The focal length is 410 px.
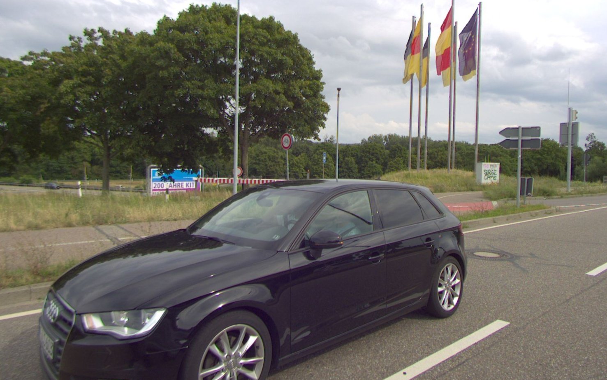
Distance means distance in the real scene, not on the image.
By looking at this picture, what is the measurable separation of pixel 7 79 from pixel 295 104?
21538 millimetres

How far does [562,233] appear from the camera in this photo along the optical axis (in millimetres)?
9923

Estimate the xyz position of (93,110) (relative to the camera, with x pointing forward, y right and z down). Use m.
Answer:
(27.97, -14.54, -5.26)

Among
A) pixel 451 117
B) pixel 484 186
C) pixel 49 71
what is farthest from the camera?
pixel 451 117

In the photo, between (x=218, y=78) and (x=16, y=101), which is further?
(x=16, y=101)

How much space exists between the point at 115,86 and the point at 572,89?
107ft

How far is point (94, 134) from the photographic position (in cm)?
3054

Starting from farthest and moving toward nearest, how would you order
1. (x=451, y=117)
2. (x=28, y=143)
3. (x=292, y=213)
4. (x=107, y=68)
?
(x=451, y=117) > (x=28, y=143) > (x=107, y=68) > (x=292, y=213)

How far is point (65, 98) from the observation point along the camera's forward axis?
26250 mm

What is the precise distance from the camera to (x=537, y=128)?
15758 mm

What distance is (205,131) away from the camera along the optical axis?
33031mm

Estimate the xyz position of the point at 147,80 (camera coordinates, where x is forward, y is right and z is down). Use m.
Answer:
(24.68, -9.55, -6.44)

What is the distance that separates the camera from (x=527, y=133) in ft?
52.2

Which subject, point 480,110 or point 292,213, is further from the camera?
point 480,110

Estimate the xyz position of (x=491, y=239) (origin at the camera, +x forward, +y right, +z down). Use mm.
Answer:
(8978, 4106, 1030)

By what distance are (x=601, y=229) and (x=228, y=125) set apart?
22.2m

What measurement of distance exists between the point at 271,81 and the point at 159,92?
347 inches

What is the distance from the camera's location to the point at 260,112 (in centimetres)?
2894

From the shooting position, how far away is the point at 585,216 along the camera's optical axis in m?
13.6

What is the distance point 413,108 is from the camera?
5013cm

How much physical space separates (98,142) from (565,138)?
37914 mm

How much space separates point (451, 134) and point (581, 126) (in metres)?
15.5

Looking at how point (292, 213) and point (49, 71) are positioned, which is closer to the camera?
point (292, 213)
